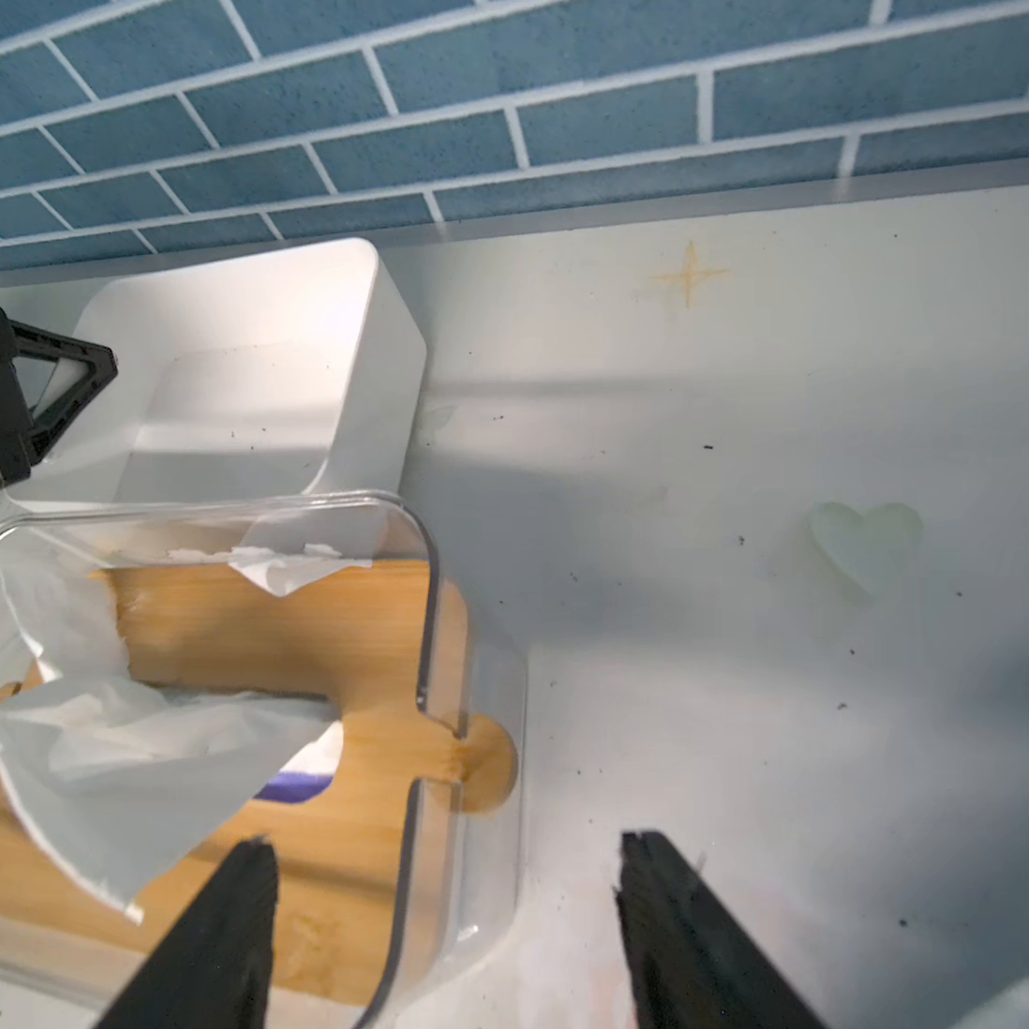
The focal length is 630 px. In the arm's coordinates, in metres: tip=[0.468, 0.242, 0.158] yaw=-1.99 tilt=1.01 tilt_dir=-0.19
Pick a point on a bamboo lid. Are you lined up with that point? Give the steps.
Bamboo lid: pixel (223, 618)
Spot straight below the gripper: (584, 872)
Gap right in the image ≈ -0.102 m
Gap up in the image ≈ 0.069 m
Image right, in the arm's axes = (cos(yaw), sin(yaw)) = (cos(-1.99), sin(-1.99)) = (-0.407, -0.913)
Image up, in the arm's axes = (-sin(yaw), cos(yaw)) = (0.913, -0.407)
Move = gap right × image right + gap up × image up = -0.102 × (-0.407, -0.913) + 0.069 × (0.913, -0.407) = (0.105, 0.065) m
Target = tip + move = (0.468, 0.242) + (0.105, 0.065) = (0.573, 0.307) m
Distance to move = √(0.105² + 0.065²) = 0.123 m
Lined up (within 0.02 m)? 0.123 ≥ 0.02, so no
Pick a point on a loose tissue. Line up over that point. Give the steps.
Loose tissue: pixel (125, 753)
Spot straight below the gripper: (584, 872)
Gap right in the image ≈ -0.097 m
Gap up in the image ≈ 0.024 m
Image right, in the arm's axes = (cos(yaw), sin(yaw)) = (cos(-1.99), sin(-1.99)) = (-0.407, -0.913)
Image up, in the arm's axes = (-sin(yaw), cos(yaw)) = (0.913, -0.407)
Move = gap right × image right + gap up × image up = -0.097 × (-0.407, -0.913) + 0.024 × (0.913, -0.407) = (0.061, 0.079) m
Target = tip + move = (0.468, 0.242) + (0.061, 0.079) = (0.529, 0.321) m
Distance to move = √(0.061² + 0.079²) = 0.100 m
Lined up before moving (within 0.02 m)? 0.100 ≥ 0.02, so no
